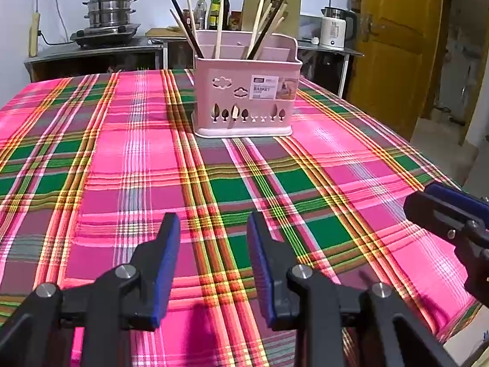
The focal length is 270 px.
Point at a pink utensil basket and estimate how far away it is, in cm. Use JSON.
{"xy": [241, 97], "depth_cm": 35.7}
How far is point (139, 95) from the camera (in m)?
0.516
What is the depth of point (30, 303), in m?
0.057
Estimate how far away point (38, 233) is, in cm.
20.2
